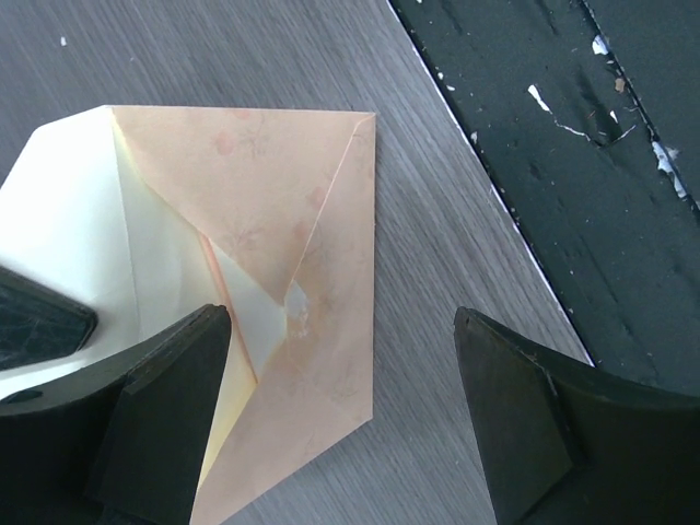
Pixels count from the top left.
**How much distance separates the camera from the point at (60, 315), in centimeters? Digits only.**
11.4

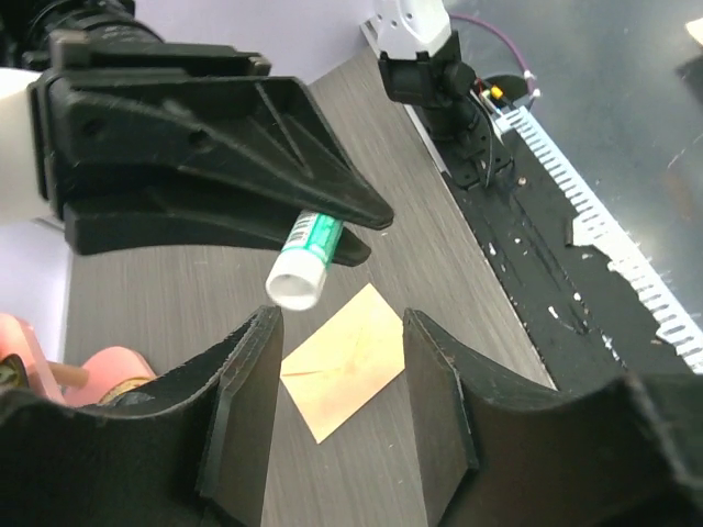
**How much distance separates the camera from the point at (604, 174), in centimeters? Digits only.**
45.5

